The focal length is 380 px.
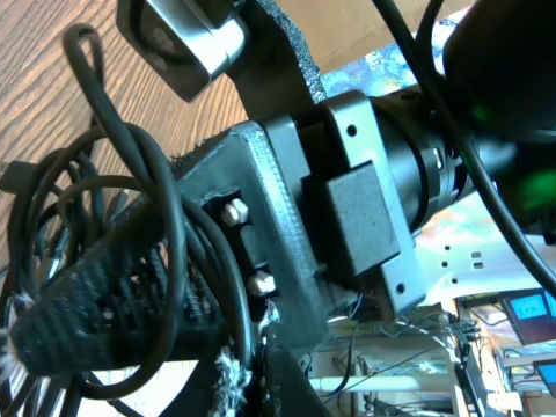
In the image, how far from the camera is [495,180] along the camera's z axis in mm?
180

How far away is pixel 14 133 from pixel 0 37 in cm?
7.8

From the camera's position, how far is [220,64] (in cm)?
12.5

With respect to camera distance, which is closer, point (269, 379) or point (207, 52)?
point (269, 379)

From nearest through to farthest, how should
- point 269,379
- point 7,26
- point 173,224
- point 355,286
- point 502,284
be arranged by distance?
point 269,379, point 173,224, point 355,286, point 7,26, point 502,284

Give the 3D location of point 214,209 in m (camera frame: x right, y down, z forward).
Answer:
(-0.017, 0.000, 0.103)

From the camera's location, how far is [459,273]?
383 mm

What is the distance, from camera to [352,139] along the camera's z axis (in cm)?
9.8

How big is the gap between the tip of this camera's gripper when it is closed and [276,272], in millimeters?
20

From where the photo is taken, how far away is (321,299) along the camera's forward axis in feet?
0.354

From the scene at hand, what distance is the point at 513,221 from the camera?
13.8 centimetres

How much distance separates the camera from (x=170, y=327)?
0.090 metres

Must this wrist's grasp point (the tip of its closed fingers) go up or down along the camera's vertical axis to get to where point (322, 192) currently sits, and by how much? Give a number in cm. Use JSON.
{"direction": "up", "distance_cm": 3.8}

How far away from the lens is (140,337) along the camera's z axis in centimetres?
9.8

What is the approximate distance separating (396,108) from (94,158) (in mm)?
269

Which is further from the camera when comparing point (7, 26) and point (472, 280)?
point (472, 280)

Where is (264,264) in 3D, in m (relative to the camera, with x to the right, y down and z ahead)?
(-0.004, 0.016, 0.104)

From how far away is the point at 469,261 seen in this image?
0.381 metres

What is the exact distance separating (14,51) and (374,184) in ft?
1.033

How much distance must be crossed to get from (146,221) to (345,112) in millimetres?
58

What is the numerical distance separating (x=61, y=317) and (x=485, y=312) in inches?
75.95

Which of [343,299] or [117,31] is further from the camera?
[117,31]

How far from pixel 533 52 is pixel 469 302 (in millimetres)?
1779

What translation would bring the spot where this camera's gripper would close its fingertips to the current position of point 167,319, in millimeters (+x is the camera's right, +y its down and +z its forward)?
(-20, -7, -5)

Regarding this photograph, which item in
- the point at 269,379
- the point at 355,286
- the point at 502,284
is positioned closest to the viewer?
the point at 269,379

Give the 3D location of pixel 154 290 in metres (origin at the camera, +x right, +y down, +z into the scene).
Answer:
(-0.033, 0.022, 0.099)

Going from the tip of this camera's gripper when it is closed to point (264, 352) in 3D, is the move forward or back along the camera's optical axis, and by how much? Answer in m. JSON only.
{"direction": "back", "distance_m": 0.019}
